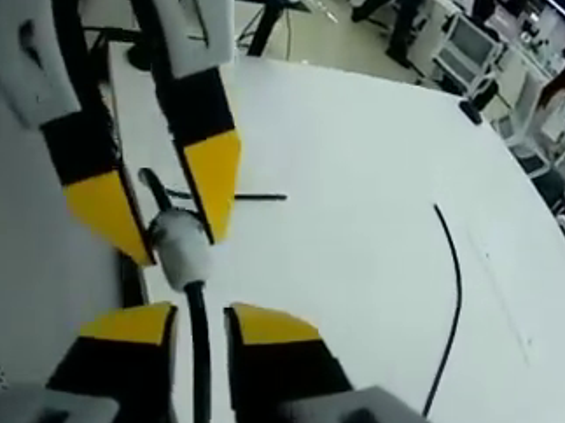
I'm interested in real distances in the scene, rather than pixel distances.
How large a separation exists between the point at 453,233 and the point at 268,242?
378mm

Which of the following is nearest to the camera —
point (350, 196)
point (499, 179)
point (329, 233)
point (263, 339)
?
point (263, 339)

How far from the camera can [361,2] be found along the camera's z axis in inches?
159.20

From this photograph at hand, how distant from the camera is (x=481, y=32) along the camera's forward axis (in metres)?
2.427

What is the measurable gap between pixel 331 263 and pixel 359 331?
9.2 cm

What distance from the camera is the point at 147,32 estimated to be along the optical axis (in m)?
0.101

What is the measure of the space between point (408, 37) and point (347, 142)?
145.06 inches

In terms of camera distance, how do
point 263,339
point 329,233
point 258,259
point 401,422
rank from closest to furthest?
point 401,422 → point 263,339 → point 258,259 → point 329,233

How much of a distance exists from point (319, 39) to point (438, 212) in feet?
9.201

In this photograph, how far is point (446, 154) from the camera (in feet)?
2.616

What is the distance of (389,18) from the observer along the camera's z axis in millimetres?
3985

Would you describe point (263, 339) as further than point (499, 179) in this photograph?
No

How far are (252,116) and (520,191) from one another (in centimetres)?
83.9

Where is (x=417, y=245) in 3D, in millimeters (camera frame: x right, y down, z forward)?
(210, 59, 548)

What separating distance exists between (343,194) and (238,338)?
0.458m

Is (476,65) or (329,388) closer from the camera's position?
(329,388)

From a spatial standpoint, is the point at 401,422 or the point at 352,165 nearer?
the point at 401,422

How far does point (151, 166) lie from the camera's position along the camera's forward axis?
16.14 inches

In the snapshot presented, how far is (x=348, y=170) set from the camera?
0.583 m

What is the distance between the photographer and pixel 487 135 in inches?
41.39

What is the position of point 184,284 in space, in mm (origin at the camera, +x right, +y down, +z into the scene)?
(-33, 26, 122)

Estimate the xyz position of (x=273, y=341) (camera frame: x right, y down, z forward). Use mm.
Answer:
(-1, 34, 92)

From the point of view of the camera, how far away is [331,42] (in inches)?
121.96
